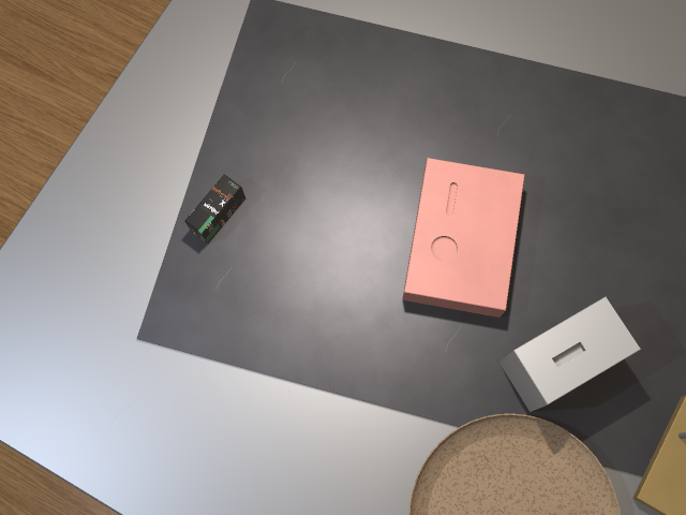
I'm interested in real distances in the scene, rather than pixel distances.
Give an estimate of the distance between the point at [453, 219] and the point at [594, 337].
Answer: 15 centimeters.
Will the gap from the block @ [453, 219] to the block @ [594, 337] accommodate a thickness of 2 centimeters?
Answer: Yes.
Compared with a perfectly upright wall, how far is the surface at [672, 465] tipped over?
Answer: 90 degrees.
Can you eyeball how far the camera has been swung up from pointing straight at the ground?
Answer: 15 degrees.
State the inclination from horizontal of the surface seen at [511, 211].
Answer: 0 degrees.
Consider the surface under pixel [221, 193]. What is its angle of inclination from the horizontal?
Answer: 0 degrees.
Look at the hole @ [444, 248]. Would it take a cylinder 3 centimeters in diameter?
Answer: No.
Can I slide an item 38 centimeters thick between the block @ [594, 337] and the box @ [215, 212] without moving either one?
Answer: No.
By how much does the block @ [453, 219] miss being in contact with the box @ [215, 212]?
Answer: 15 centimeters.
